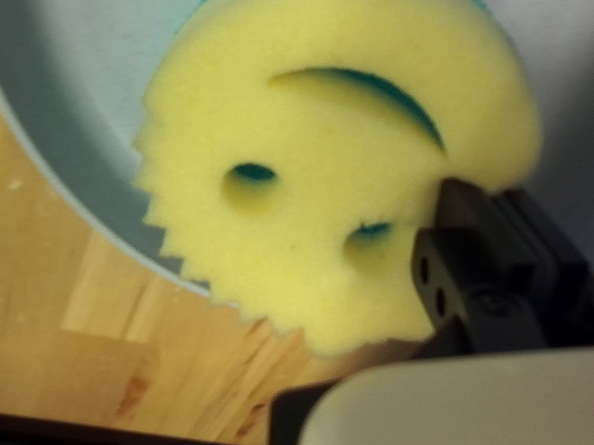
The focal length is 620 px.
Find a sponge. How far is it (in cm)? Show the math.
Pixel: (338, 95)
Opposite edges: (174, 39), (434, 201)
Size in pixels = sqrt((434 - 174)^2 + (201 - 39)^2) = 306 px
Physical size: about 7.2 cm
Depth = focal length * physical size / size in pixels = 620 * 7.2 / 306 = 14.6 cm
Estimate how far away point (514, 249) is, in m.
0.12
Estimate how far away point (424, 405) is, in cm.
7.2
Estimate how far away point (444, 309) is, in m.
0.13
